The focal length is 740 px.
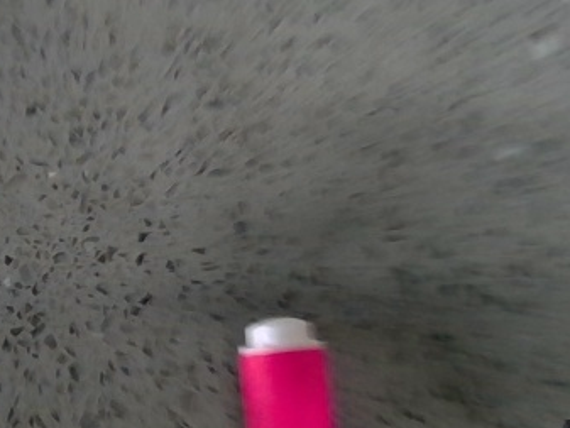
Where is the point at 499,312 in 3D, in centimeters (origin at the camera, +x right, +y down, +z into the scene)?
(3.9, 1.8, 14.2)

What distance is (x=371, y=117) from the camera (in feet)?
0.489

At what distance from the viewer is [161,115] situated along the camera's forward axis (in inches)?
5.70

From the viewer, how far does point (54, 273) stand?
136 millimetres

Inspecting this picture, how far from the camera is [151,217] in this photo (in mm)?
140

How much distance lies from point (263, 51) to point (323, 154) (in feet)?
0.079

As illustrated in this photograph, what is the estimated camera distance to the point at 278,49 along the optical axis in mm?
151

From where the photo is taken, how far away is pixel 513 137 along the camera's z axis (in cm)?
15.1

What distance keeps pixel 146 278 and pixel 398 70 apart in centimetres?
6.4

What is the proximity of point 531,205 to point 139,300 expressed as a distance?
76 mm

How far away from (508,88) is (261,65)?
0.158ft

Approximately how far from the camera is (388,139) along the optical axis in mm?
148

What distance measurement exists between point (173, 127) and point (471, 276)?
63 mm

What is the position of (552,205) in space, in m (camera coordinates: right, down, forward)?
(0.050, -0.001, 0.148)

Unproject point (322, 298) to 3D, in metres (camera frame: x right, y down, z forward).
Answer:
(0.007, 0.016, 0.140)

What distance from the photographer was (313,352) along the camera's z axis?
12.3 centimetres

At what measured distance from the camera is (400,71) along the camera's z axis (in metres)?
0.152
